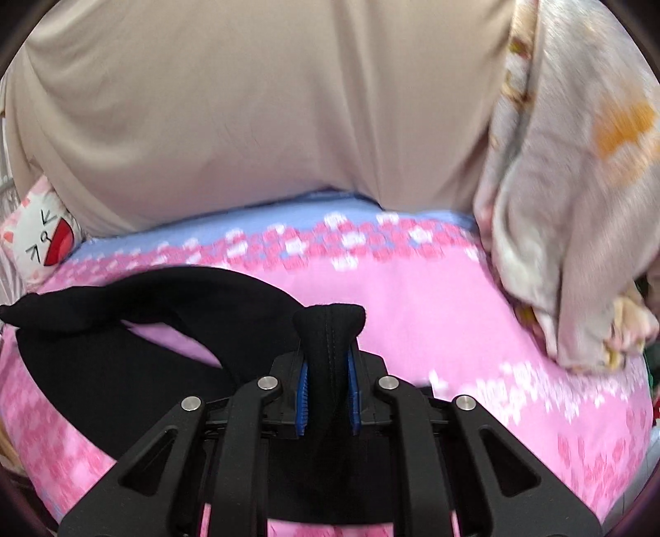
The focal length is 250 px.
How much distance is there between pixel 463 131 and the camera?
296 millimetres

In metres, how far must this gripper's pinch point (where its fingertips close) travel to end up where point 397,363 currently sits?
0.12

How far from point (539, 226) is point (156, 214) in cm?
70.4

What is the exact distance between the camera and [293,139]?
356 mm

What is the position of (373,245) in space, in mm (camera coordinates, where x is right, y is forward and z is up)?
(67, 366, 36)

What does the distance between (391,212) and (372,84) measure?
21.7 cm

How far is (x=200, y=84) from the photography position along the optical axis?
0.27 metres

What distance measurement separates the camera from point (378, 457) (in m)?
0.14

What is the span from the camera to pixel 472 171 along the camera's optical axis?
1.107ft

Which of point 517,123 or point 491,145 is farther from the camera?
point 491,145

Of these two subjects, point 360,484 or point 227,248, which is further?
point 227,248

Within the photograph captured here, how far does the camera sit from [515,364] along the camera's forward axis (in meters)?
0.18

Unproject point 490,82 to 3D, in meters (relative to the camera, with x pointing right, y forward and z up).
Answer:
(0.232, 0.232, 0.268)

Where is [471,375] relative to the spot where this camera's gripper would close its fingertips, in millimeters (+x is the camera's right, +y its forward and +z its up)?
(127, 58, -57)

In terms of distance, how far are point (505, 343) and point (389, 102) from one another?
0.33 m

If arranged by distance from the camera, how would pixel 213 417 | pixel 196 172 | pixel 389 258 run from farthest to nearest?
1. pixel 196 172
2. pixel 389 258
3. pixel 213 417

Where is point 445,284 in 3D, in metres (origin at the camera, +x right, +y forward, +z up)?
(0.140, 0.282, -0.017)

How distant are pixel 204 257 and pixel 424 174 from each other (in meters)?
0.39

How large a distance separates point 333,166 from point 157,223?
0.45 m

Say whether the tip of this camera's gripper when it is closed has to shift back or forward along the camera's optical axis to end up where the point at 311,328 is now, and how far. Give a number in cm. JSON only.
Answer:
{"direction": "back", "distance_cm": 2.2}

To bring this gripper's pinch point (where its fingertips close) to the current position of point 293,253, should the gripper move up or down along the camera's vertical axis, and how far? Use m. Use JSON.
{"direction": "up", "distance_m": 0.061}

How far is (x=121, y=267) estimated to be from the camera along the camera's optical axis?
436 mm

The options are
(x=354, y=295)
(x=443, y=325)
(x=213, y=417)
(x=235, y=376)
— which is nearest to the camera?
(x=213, y=417)

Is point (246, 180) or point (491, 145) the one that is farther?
point (246, 180)

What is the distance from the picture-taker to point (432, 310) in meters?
0.26

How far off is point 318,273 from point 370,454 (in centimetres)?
23.3

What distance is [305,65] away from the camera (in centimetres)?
27.0
